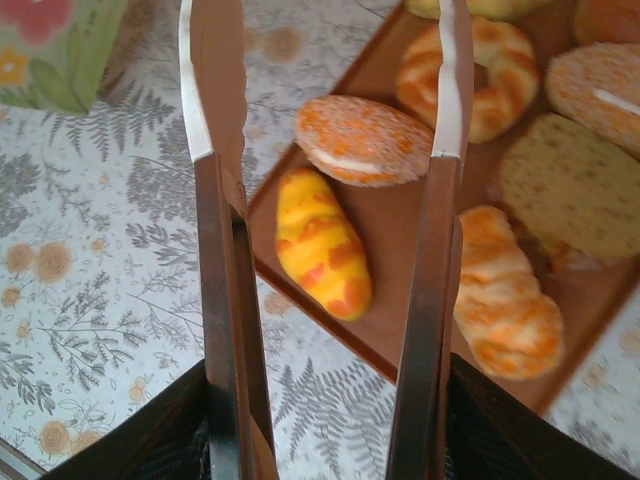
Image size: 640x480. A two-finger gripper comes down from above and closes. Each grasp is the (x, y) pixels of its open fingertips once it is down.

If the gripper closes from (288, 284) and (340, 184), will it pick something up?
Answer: Yes

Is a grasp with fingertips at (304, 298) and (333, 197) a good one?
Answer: No

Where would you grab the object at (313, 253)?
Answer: [[274, 273], [364, 220]]

